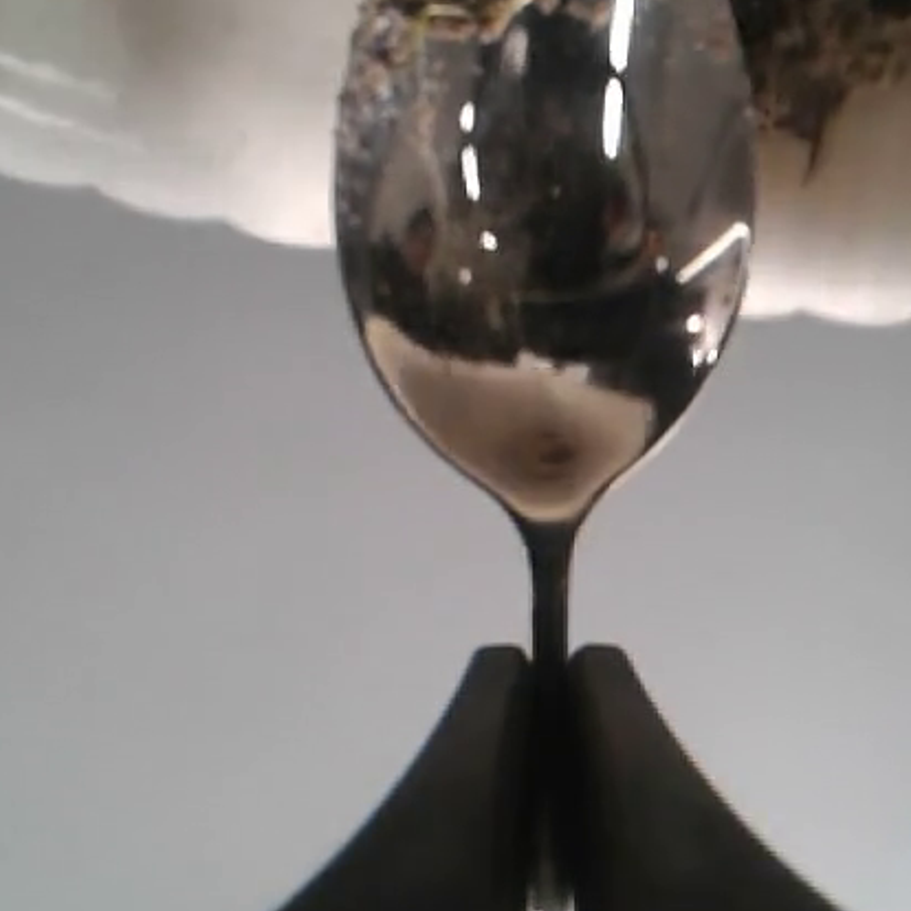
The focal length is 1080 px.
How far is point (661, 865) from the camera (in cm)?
7.5
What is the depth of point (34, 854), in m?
0.56
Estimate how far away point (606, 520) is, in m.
0.58
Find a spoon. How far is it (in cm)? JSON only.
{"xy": [546, 133], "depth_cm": 10.3}
